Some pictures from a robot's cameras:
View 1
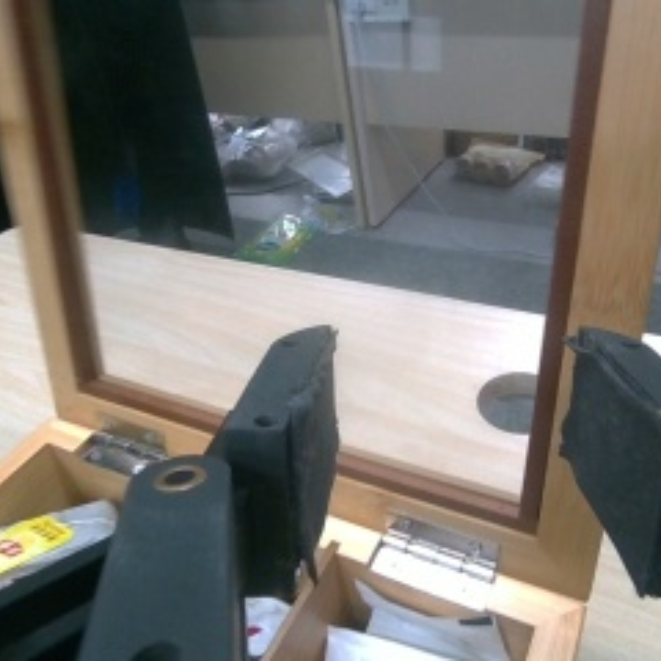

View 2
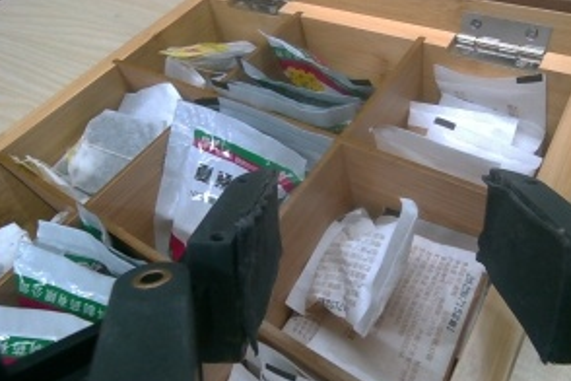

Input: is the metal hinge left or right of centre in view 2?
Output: right
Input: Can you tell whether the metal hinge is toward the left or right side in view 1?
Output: right
